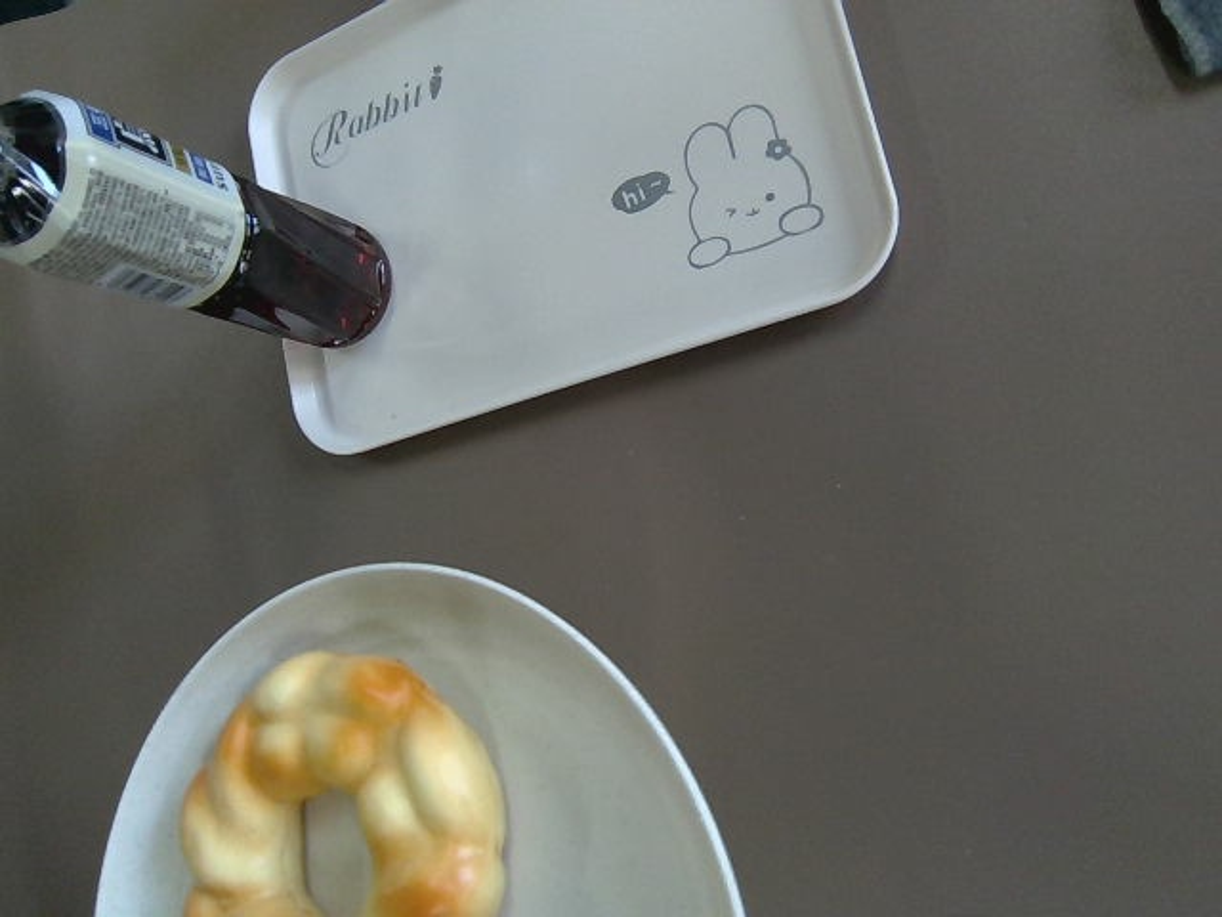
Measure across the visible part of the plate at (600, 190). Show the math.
True size ≈ 24.8 cm
Edge pixels: (368, 228), (861, 78)
Size in pixels = sqrt((861 - 368)^2 + (228 - 78)^2) = 515 px
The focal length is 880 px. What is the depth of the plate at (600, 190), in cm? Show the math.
Distance = focal length * true size / size in pixels = 880 * 24.8 / 515 = 42.4 cm
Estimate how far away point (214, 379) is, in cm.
49.0
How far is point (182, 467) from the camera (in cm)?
49.5
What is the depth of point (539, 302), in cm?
41.5
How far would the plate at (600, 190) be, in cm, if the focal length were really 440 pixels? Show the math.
Distance = focal length * true size / size in pixels = 440 * 24.8 / 515 = 21.2 cm
